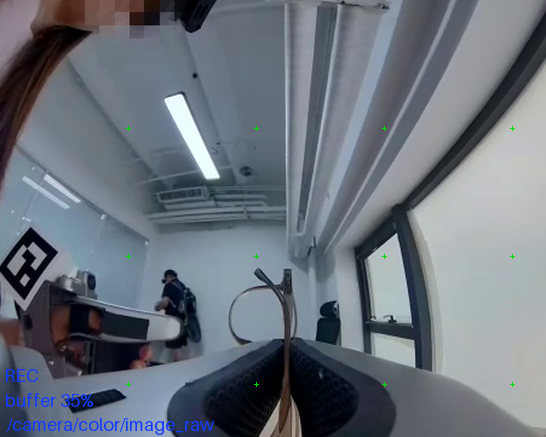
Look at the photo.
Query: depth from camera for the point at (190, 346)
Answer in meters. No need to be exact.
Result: The camera's distance to the point at (190, 346) comes out to 2.4 m.
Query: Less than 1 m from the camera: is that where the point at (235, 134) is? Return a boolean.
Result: False
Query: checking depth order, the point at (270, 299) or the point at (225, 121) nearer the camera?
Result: Between the point at (270, 299) and the point at (225, 121), the one that comes first in depth is the point at (225, 121).
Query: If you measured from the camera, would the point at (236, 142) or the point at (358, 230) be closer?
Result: Out of the point at (236, 142) and the point at (358, 230), closest to the camera is the point at (358, 230).
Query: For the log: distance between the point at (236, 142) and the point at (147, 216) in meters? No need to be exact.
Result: From the point at (236, 142) to the point at (147, 216) it is 2.2 m.
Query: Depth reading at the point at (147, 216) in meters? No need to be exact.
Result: The point at (147, 216) has a depth from the camera of 3.2 m.
